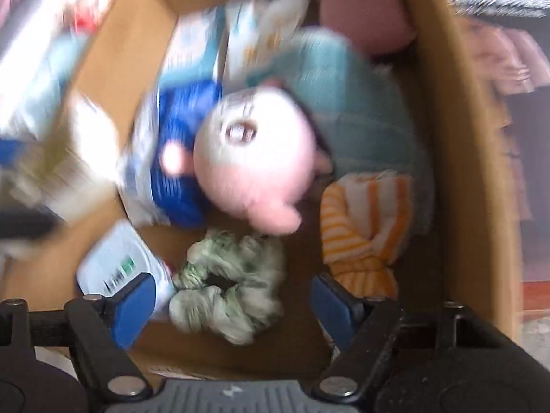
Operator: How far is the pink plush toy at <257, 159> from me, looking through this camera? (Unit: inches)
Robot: About 8.0 inches.
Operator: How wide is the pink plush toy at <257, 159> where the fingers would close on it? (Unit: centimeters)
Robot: About 7.7 centimeters.
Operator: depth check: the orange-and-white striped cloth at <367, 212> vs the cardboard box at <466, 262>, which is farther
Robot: The orange-and-white striped cloth.
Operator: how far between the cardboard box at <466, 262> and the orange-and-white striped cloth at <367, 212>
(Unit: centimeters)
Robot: About 6.0 centimeters.
